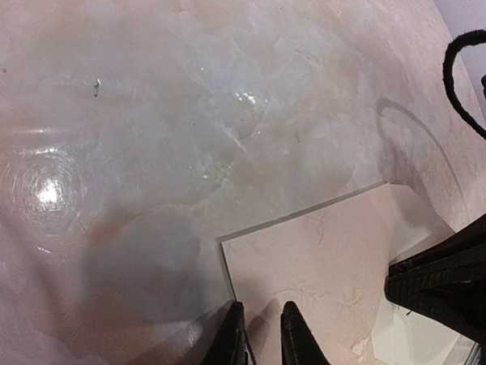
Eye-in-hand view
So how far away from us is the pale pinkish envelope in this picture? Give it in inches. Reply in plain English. Depth: 4.8 inches.
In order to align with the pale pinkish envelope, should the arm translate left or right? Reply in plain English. Going by the photo, right.
